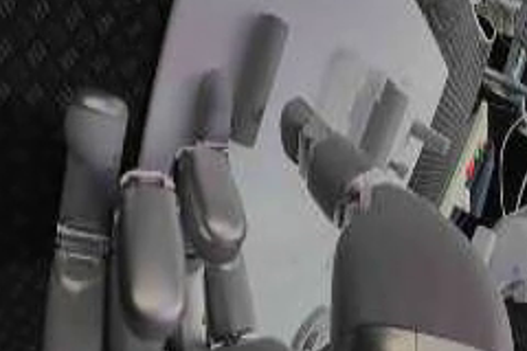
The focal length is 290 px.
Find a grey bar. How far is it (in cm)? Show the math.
Pixel: (264, 73)
Edge pixels: (235, 73), (273, 84)
Size in pixels = √((273 − 235)² + (84 − 73)²) = 40 px
Physical size ≈ 1.9 cm
Distance from the camera = focal length × physical size ÷ size in pixels = 290 × 1.9 ÷ 40 = 13.8 cm
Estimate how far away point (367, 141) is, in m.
0.200
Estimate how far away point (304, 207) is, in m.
0.216
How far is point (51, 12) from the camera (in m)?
0.080
